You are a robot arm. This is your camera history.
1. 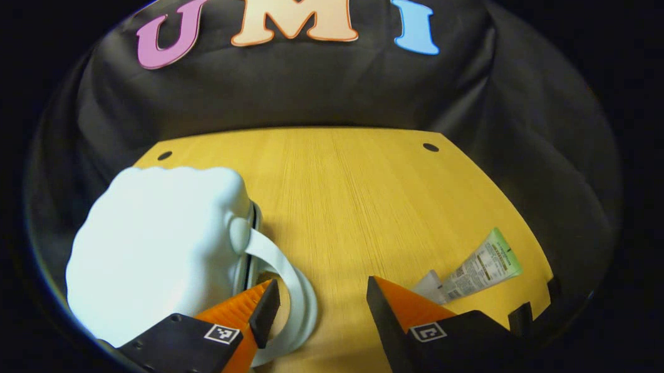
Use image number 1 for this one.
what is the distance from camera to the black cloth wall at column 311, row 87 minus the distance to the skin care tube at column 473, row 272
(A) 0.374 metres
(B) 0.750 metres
A
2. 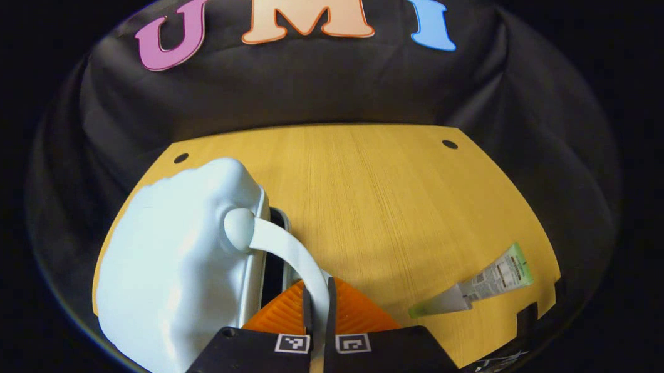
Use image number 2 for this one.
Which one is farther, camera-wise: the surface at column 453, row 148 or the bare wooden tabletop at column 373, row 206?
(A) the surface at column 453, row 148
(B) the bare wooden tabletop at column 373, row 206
A
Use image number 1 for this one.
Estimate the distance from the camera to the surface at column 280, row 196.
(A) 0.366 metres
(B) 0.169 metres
A
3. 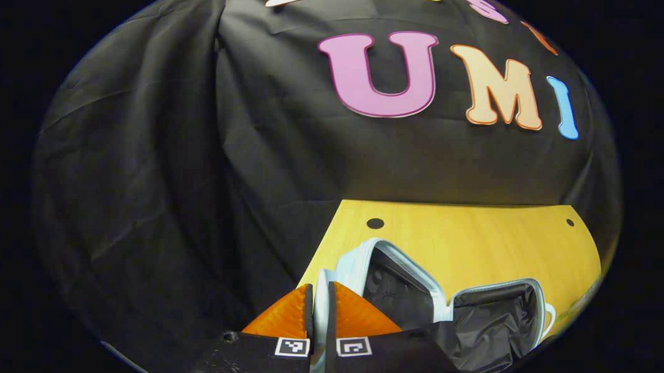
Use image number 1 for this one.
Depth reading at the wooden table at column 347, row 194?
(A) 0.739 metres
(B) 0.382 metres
B
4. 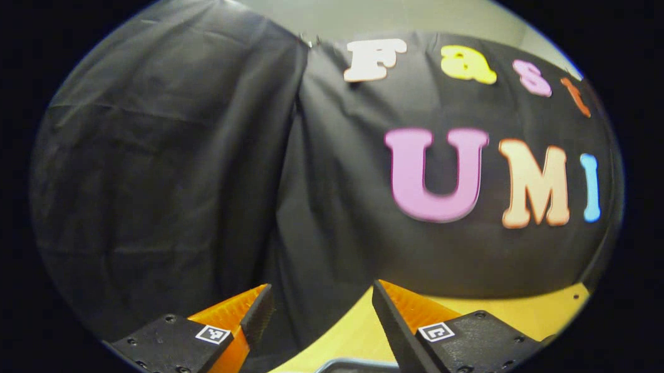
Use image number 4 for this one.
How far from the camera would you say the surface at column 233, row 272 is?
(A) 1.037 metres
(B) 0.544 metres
B
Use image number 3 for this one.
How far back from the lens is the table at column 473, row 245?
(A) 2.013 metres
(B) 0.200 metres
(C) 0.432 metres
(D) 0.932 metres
C
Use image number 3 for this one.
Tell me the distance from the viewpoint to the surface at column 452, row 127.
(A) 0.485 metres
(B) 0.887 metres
A
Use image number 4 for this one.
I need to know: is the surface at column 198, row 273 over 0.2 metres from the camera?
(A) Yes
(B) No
A
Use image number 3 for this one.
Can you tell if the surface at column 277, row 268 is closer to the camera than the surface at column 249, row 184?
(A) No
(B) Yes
A
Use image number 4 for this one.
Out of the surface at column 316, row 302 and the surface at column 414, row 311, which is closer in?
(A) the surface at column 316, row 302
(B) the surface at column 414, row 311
B
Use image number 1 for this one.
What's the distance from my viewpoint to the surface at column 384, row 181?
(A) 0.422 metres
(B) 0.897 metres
A
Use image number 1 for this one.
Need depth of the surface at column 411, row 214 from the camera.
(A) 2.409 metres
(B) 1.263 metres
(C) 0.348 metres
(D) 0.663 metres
C
